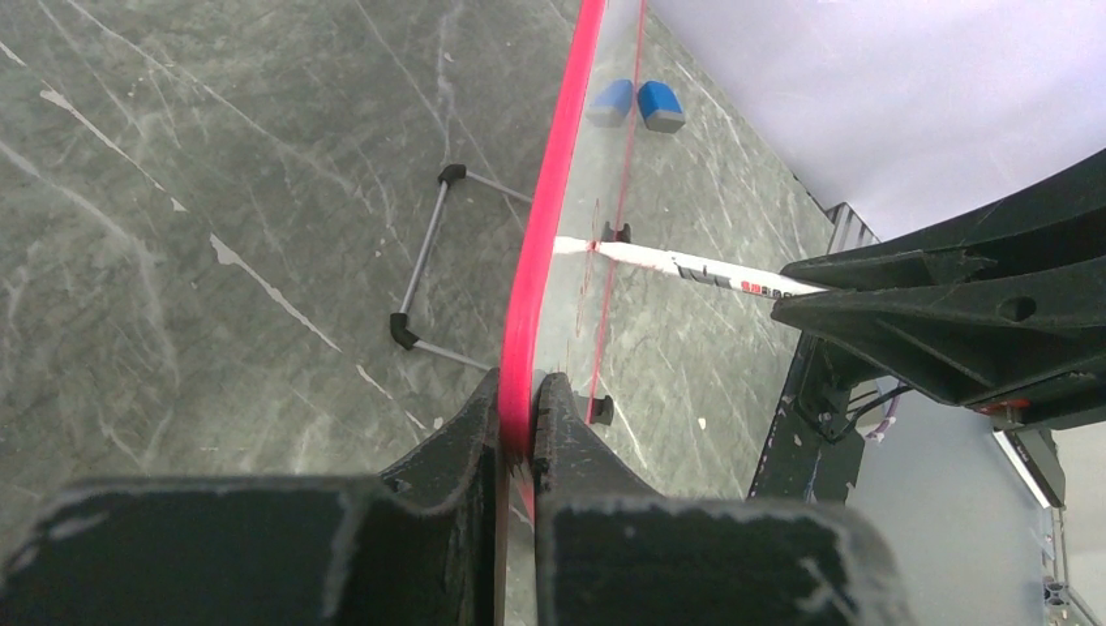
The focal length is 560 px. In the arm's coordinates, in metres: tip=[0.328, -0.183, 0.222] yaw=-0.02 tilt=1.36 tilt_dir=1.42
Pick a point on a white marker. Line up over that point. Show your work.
White marker: at (762, 283)
Going straight down, the gripper lands at: (339, 484)
Error right in the image ≈ 0.107 m
Error up in the image ≈ 0.061 m
Image right, in the arm's axes = (cos(yaw), sin(yaw)) = (cos(-0.02), sin(-0.02)) = (1.000, -0.020)
Image up, in the arm's axes = (-sin(yaw), cos(yaw)) = (0.020, 1.000)
Move = error right * image right + error up * image up = 0.107 * (1.000, -0.020) + 0.061 * (0.020, 1.000) = (0.108, 0.059) m
Target = tip + move = (0.328, -0.183) + (0.108, 0.059) = (0.436, -0.124) m
Distance to move = sqrt(0.108^2 + 0.059^2) = 0.123 m
Lined up before moving (within 0.02 m)? 0.123 >= 0.02, so no
